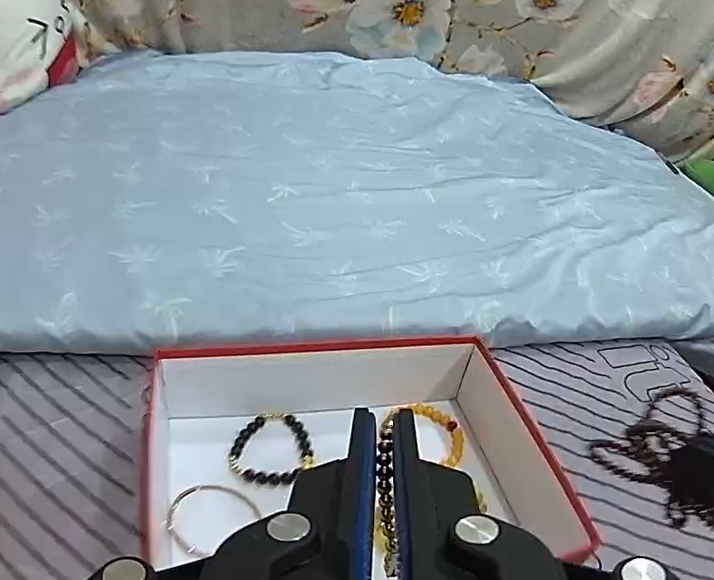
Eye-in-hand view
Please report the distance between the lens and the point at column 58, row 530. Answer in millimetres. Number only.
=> 266
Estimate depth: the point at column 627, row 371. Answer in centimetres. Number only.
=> 47.4
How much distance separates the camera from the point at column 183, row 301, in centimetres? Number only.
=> 41.2
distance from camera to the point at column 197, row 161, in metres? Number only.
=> 0.623
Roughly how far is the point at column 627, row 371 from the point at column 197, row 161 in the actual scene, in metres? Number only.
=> 0.539
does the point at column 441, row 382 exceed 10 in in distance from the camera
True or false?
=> True.
